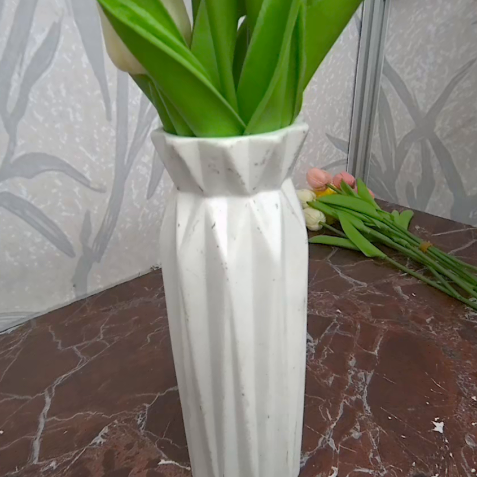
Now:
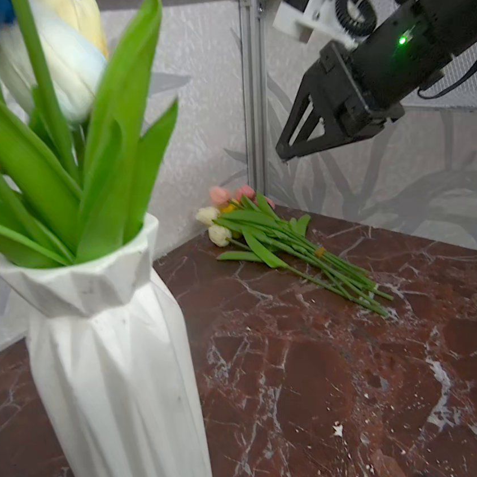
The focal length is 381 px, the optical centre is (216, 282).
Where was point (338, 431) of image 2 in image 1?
[439, 427]
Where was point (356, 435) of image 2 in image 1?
[460, 435]
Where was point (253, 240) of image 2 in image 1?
[350, 226]
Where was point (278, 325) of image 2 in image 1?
[371, 313]
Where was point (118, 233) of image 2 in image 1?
[278, 116]
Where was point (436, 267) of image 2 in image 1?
out of view
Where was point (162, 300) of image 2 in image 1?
[298, 216]
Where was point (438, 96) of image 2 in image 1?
out of view
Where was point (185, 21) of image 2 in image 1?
out of view
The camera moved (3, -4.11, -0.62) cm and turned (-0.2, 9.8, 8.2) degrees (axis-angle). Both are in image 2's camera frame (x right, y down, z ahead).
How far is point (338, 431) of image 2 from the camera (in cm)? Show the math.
In image 1: (439, 427)
Lens distortion: small, but non-square pixels can throw off triangulation
Depth: about 35.4 cm
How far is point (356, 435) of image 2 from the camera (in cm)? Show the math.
In image 1: (460, 435)
Lens distortion: small, but non-square pixels can throw off triangulation
Depth: about 34.9 cm
